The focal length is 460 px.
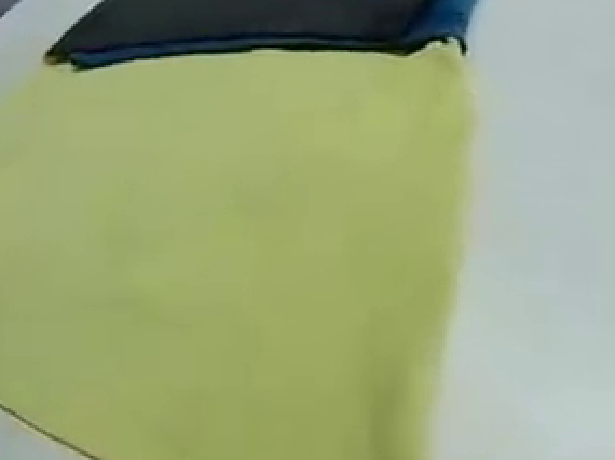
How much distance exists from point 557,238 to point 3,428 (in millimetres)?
242

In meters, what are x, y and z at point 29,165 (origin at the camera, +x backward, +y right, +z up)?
(-0.250, -0.176, 0.045)

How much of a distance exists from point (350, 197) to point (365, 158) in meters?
0.02

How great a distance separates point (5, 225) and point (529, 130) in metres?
0.28

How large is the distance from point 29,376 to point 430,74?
0.24 meters

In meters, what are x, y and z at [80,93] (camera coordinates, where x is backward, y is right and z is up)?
(-0.287, -0.160, 0.101)

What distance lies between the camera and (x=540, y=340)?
0.451ft

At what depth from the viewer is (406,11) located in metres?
0.26

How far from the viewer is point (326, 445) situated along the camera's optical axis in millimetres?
129

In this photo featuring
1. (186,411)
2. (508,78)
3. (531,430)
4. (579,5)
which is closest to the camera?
(531,430)

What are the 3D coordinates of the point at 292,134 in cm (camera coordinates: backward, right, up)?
(-21.5, -0.7, 4.6)

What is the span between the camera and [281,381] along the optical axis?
0.14 m

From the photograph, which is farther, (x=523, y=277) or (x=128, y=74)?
(x=128, y=74)

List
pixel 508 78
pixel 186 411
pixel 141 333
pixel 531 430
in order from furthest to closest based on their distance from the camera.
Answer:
pixel 508 78 > pixel 141 333 > pixel 186 411 > pixel 531 430

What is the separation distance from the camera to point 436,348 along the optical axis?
14.2 cm

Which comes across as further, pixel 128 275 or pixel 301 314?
pixel 128 275

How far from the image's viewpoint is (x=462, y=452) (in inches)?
4.75

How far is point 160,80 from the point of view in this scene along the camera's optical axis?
10.65 inches

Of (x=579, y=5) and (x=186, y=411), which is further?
(x=579, y=5)

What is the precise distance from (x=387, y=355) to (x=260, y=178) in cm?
9.8

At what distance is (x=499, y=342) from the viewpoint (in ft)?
0.46

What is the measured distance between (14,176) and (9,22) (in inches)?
17.12

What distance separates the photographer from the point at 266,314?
161mm
